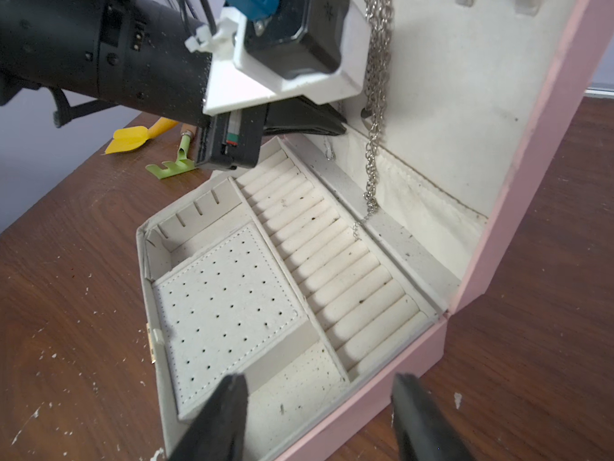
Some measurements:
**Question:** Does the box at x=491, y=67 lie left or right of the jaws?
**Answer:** right

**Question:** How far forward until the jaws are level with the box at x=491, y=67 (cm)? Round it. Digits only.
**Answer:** 8

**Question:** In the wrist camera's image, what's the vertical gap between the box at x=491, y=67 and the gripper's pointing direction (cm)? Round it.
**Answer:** up: 8

